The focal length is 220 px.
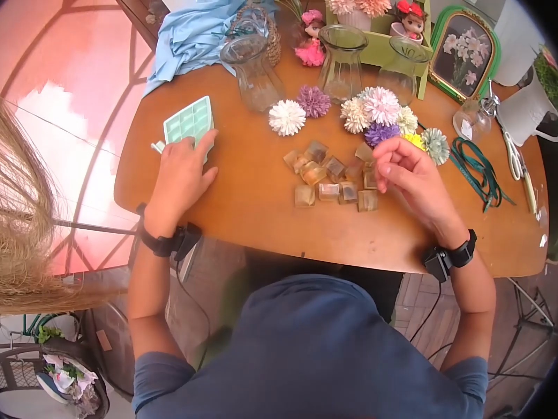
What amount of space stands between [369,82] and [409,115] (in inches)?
3.81

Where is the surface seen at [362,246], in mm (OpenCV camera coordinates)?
(136, 59, 326)

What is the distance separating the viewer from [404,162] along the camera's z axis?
0.811ft

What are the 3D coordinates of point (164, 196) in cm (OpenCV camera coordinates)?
(-16.8, -2.0, 28.5)

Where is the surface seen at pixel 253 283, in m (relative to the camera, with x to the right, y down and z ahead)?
(-0.069, 0.207, 0.573)

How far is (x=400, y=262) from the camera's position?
316 mm

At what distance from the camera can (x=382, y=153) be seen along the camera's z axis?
0.243 meters

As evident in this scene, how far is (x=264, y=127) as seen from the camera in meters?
0.385

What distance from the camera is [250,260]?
565 mm

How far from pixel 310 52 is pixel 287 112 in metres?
0.171

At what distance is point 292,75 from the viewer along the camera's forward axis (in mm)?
396

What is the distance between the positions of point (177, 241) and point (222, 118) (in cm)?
26.7

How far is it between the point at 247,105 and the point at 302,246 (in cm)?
29.1

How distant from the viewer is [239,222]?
1.191 ft

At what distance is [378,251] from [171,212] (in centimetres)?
32.8

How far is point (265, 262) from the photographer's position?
559 millimetres

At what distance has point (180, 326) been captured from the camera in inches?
47.15

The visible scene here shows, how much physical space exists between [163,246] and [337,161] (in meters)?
0.307
